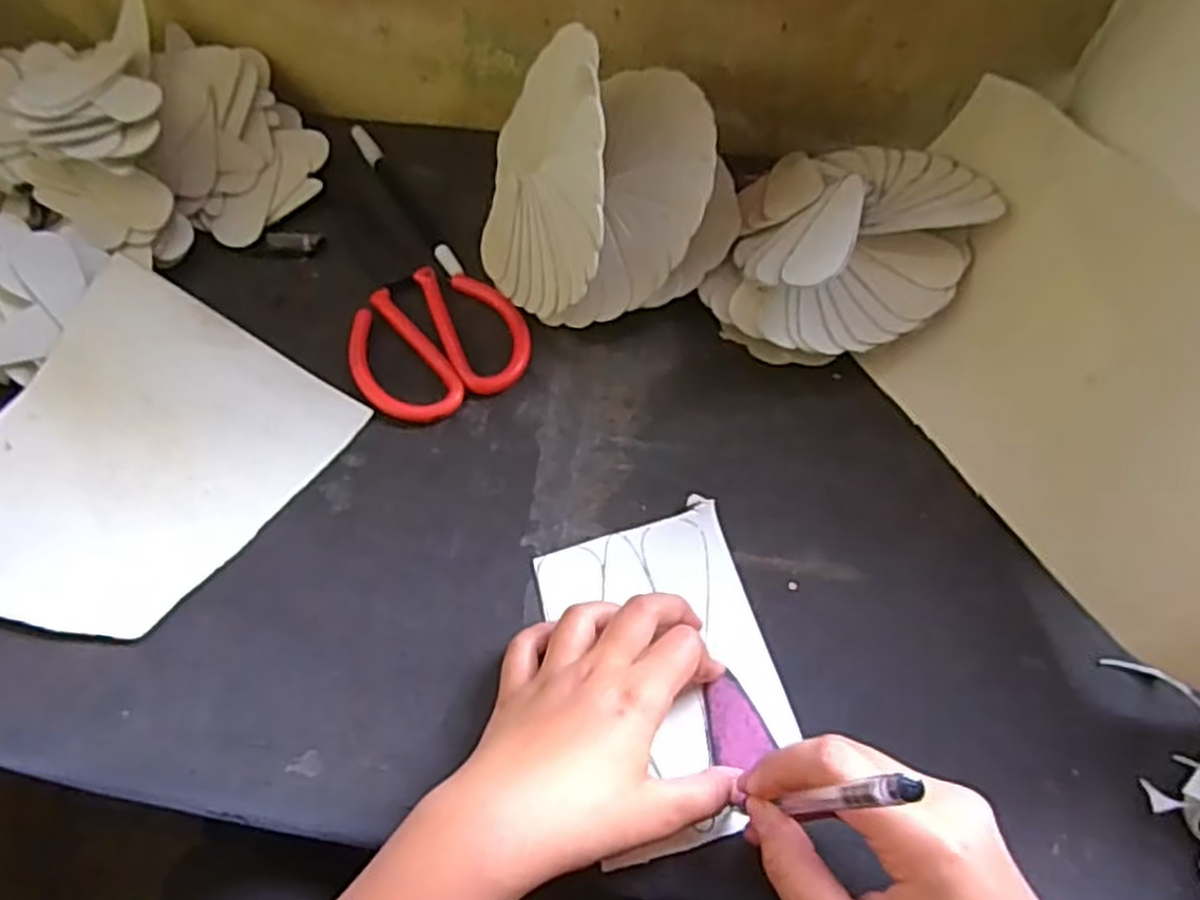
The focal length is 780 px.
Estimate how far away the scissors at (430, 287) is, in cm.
47.3
